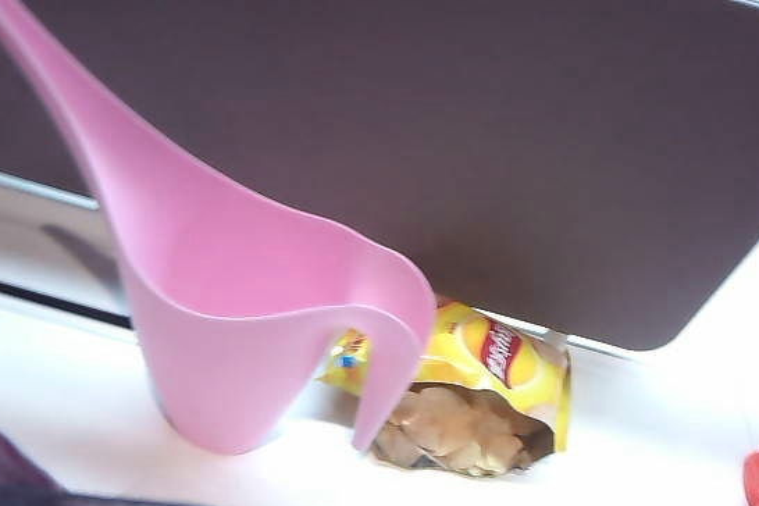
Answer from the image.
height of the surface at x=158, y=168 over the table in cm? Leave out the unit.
20.2
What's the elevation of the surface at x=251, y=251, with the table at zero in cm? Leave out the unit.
14.7
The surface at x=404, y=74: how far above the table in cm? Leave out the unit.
23.9
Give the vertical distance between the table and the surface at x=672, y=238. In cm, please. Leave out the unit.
16.4
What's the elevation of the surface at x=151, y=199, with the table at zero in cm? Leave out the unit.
18.3
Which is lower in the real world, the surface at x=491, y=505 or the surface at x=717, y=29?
surface at x=491, y=505
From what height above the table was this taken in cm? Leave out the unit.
45.0
